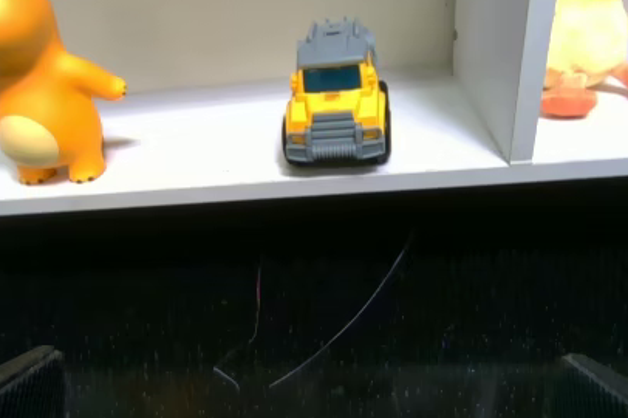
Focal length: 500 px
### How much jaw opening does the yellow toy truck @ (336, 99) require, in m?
0.054 m

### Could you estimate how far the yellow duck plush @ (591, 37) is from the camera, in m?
0.319 m

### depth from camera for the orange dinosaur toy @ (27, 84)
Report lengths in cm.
28.7 cm

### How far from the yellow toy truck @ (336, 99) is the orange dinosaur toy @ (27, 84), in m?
0.178 m

